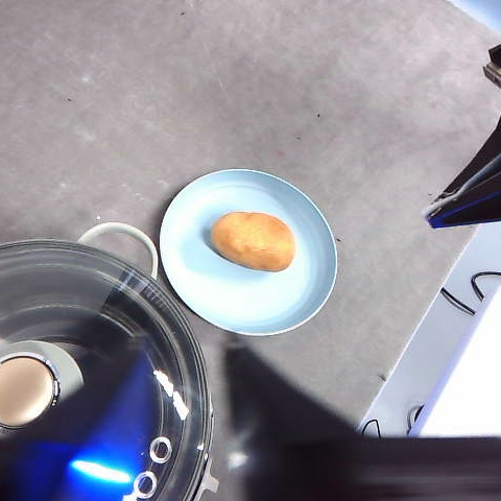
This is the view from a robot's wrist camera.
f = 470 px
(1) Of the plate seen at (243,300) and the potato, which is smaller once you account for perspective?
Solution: The potato
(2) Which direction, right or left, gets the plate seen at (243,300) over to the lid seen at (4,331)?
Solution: Left
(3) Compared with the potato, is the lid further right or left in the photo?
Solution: Left
